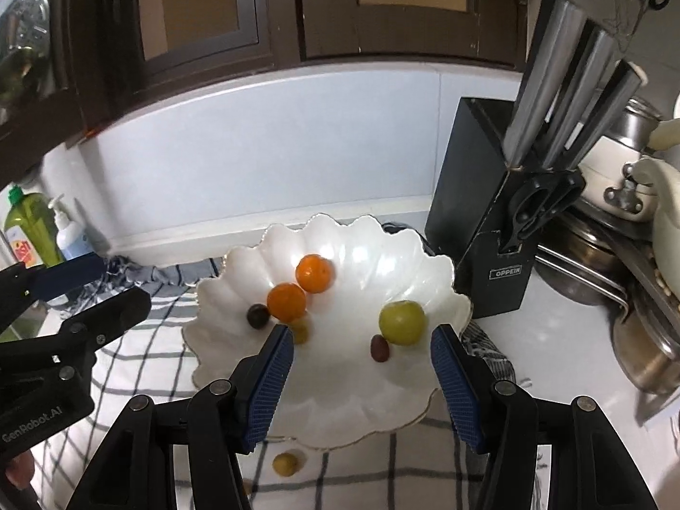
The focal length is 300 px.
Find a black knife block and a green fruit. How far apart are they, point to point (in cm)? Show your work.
Black knife block: pixel (468, 224), depth: about 27.4 cm
Green fruit: pixel (401, 319), depth: about 28.1 cm
Gap across the image: about 11.3 cm
Depth gap = 28.1 - 27.4 = 0.7 cm
Distance = sqrt(gap across the image^2 + depth gap^2) = sqrt(11.3^2 + 0.7^2) = 11.3 cm
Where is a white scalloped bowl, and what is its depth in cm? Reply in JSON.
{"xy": [340, 397], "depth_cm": 25.7}
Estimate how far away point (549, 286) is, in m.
0.358
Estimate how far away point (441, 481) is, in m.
0.191
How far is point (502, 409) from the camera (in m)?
0.066
